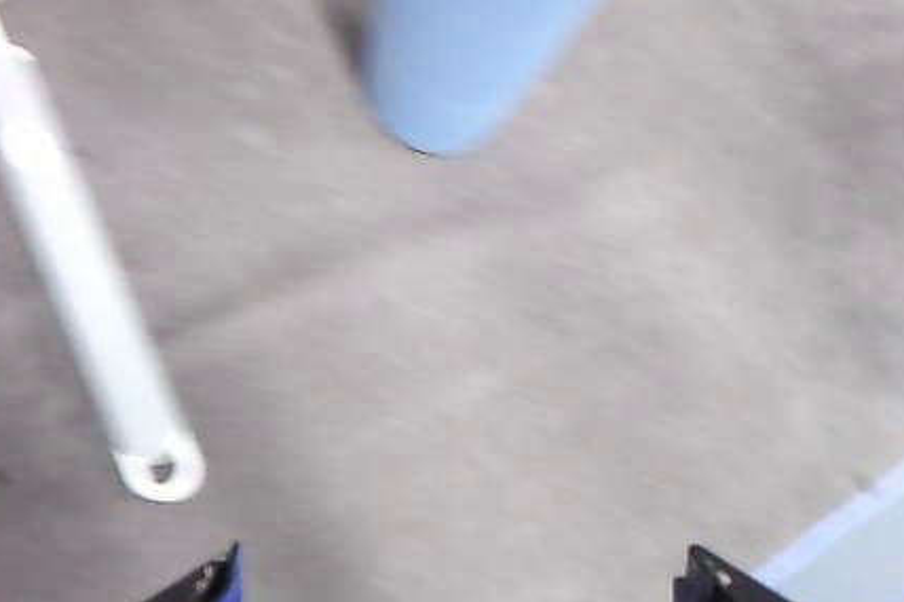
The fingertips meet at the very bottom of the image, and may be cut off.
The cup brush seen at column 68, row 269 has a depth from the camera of 29.7 cm.
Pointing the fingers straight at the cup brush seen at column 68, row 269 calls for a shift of 12.1 cm to the left and 0.2 cm up.
